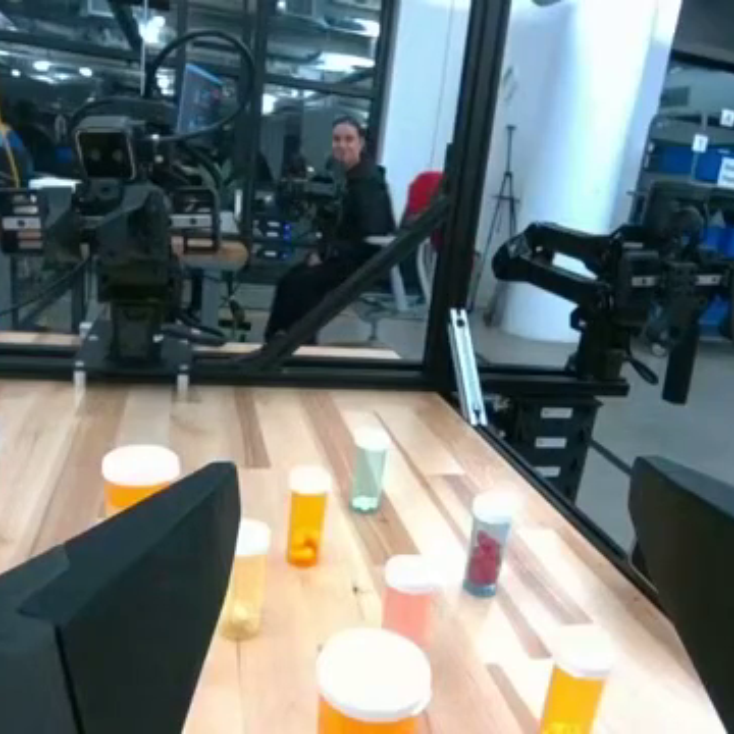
State the up/down offset of the pink bottle from the gripper's pointing line in the end effector's frame. Reply in plain English. 155 millimetres down in the wrist view.
Distance from the jaw tips to the pink bottle along the approach axis? Reply in plain English. It's 187 millimetres.
Is the round white cap @ (135, 465) sitting left or right of the fingertips? Reply in plain English. Going by the photo, left.
Would the gripper still be short of the round white cap @ (135, 465) after advancing 100 millimetres in the direction it points? Yes.
